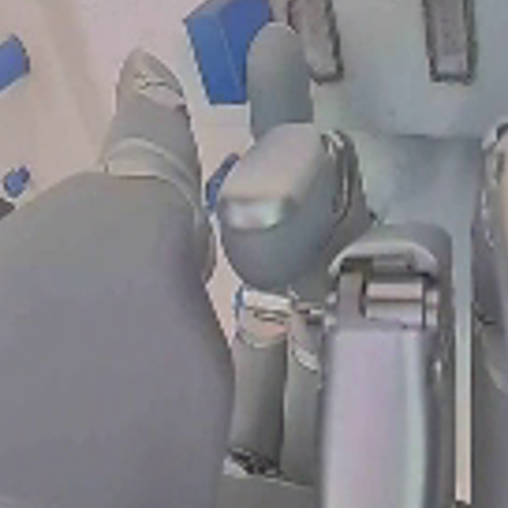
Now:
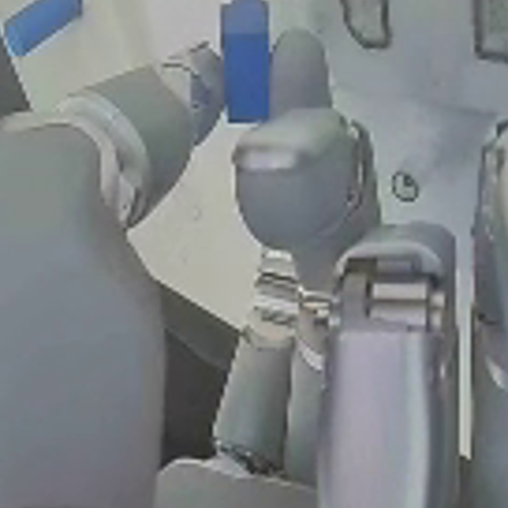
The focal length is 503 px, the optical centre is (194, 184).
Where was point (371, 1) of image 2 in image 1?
[321, 35]
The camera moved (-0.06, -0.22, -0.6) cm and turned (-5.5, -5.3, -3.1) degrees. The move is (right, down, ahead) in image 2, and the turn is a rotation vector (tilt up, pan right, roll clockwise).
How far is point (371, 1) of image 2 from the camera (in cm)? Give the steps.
In image 1: (321, 35)
Lens distortion: too large to triangulate
Depth ~ 12.9 cm
